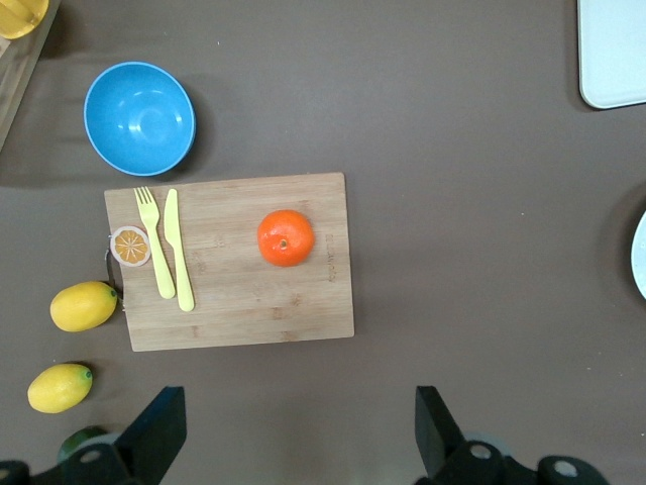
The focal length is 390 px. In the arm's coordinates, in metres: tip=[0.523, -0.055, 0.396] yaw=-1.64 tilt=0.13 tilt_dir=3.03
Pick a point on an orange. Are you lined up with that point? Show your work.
Orange: pixel (286, 234)
Where the gripper would land: (320, 231)
Offset right in the image ≈ -0.041 m
Offset up in the image ≈ 0.005 m
Image right, in the arm's axes = (cos(yaw), sin(yaw)) = (cos(-1.64), sin(-1.64)) = (-0.069, -0.998)
Image up, in the arm's axes = (-sin(yaw), cos(yaw)) = (0.998, -0.069)
Move = offset right × image right + offset up × image up = -0.041 × (-0.069, -0.998) + 0.005 × (0.998, -0.069) = (0.008, 0.041) m
New position = tip + move = (0.523, -0.055) + (0.008, 0.041) = (0.531, -0.014) m
Length of the move = √(0.008² + 0.041²) = 0.042 m
Lined up (within 0.02 m)? 0.042 ≥ 0.02, so no
